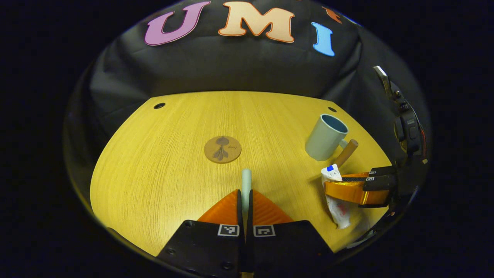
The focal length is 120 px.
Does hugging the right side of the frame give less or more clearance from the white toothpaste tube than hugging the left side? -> less
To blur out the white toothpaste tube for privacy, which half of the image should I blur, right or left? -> right
